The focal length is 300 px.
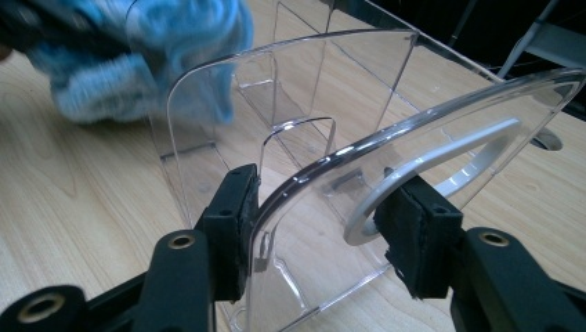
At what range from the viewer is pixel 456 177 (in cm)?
12.3

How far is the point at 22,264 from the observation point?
0.176 m

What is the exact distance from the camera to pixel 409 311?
0.609 feet

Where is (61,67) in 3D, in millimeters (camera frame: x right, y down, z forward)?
(-143, -61, 184)

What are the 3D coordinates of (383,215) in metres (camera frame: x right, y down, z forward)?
(0.028, 0.015, 0.092)

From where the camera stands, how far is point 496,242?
0.213ft

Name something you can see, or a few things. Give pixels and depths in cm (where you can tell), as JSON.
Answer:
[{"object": "clear end wall", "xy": [311, 158]}, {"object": "cloth", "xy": [158, 57], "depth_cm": 19.8}]

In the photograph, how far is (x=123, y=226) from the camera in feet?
0.656

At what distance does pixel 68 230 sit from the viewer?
0.193 m

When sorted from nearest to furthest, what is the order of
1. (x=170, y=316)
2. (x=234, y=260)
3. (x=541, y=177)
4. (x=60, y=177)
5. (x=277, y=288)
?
(x=170, y=316), (x=234, y=260), (x=277, y=288), (x=60, y=177), (x=541, y=177)

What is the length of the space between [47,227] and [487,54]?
7.426ft

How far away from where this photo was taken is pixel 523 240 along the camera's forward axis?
23.4 cm

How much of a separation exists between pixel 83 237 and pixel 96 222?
1.2cm

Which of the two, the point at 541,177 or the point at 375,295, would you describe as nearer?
the point at 375,295

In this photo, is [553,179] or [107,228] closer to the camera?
[107,228]

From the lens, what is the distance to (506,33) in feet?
5.658

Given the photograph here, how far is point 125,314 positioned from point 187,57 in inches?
7.20

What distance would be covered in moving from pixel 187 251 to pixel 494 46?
2.256 m
